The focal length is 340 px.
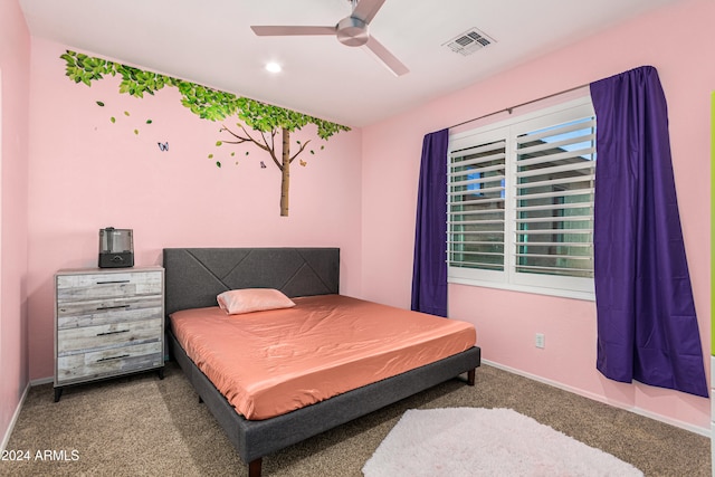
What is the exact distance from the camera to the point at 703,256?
2.15 m

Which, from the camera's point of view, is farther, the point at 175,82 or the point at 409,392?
the point at 175,82

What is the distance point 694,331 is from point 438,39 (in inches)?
104

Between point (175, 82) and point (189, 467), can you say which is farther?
point (175, 82)

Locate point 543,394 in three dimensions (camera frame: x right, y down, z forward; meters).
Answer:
(1.46, 1.23, 2.68)

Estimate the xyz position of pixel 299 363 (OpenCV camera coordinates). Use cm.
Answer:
(-33, 71, 194)

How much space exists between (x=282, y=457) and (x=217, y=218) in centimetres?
251

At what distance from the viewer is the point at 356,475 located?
173 cm

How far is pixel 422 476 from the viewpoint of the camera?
1.72 meters

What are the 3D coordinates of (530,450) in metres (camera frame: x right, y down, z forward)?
(0.99, 1.21, 1.95)

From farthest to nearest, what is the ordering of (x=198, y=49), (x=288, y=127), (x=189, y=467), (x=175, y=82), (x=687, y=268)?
(x=288, y=127), (x=175, y=82), (x=198, y=49), (x=687, y=268), (x=189, y=467)

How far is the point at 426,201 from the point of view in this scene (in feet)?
12.3

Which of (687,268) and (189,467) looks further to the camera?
(687,268)

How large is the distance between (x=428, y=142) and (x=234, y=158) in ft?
7.01

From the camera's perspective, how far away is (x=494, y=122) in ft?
10.8

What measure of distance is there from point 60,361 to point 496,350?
3.56 meters

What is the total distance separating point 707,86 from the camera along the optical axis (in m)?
2.13

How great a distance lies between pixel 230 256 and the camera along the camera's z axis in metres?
3.62

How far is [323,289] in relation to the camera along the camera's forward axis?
4.34 metres

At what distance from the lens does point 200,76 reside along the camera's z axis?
3312 mm

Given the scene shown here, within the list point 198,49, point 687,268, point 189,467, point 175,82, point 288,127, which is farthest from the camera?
point 288,127

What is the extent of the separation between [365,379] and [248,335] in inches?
37.5

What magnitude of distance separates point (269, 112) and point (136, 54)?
1.37 meters
